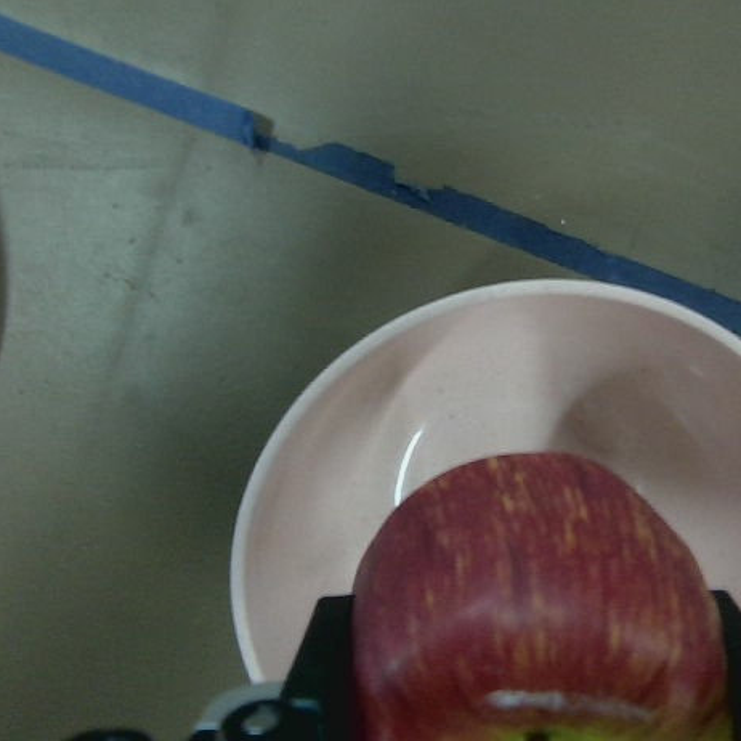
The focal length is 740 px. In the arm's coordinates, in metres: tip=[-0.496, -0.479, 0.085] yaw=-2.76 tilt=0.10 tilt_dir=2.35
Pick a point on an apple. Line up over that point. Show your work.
Apple: pixel (531, 608)
Where the gripper would land: (490, 480)
Gap right in the image ~ -0.002 m
Gap up in the image ~ 0.022 m, after correcting for the viewing angle (in raw pixels, the point is below the landing spot)
Image right, in the arm's axes = (cos(yaw), sin(yaw)) = (cos(-2.76), sin(-2.76)) = (-0.928, -0.372)
Image up, in the arm's axes = (-sin(yaw), cos(yaw)) = (0.372, -0.928)
Move = gap right * image right + gap up * image up = -0.002 * (-0.928, -0.372) + 0.022 * (0.372, -0.928) = (0.010, -0.020) m
Goal = tip + move = (-0.496, -0.479) + (0.010, -0.020) = (-0.486, -0.499) m
Length of the move = sqrt(0.010**2 + (-0.020)**2) = 0.022 m
Lined up already (within 0.02 m)? 0.022 >= 0.02, so no
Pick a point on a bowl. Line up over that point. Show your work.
Bowl: pixel (610, 372)
Where the gripper would land: (490, 480)
Gap right in the image ~ 0.037 m
Gap up in the image ~ 0.038 m
Image right, in the arm's axes = (cos(yaw), sin(yaw)) = (cos(-2.76), sin(-2.76)) = (-0.928, -0.372)
Image up, in the arm's axes = (-sin(yaw), cos(yaw)) = (0.372, -0.928)
Move = gap right * image right + gap up * image up = 0.037 * (-0.928, -0.372) + 0.038 * (0.372, -0.928) = (-0.020, -0.049) m
Goal = tip + move = (-0.496, -0.479) + (-0.020, -0.049) = (-0.516, -0.528) m
Length of the move = sqrt((-0.020)**2 + (-0.049)**2) = 0.053 m
Lined up already (within 0.02 m)? 0.053 >= 0.02, so no
